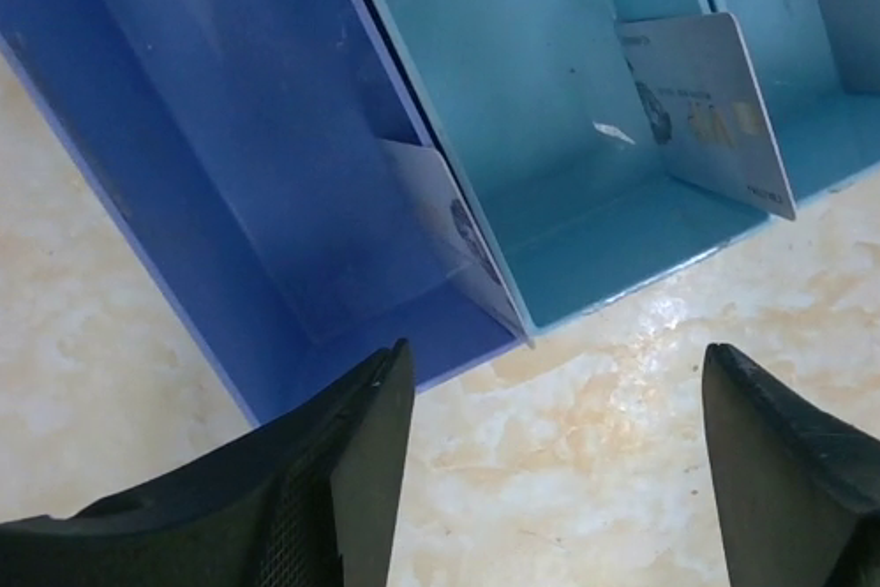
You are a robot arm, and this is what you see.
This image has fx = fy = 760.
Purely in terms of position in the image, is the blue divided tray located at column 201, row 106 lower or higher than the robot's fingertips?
The blue divided tray located at column 201, row 106 is higher in the image.
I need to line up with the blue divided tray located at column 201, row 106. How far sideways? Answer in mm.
108 mm left, approximately.
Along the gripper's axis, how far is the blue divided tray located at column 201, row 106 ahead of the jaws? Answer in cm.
10.4 cm forward.
